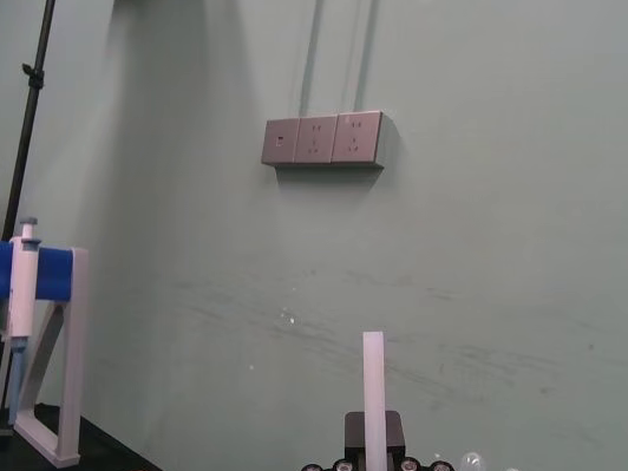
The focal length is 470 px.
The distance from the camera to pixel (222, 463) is 93.6 cm.
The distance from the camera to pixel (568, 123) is 61.8 cm.
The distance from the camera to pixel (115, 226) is 132.2 cm.
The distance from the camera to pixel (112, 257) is 130.8 cm.
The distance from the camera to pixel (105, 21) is 153.1 cm.
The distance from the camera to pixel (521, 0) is 68.6 cm.
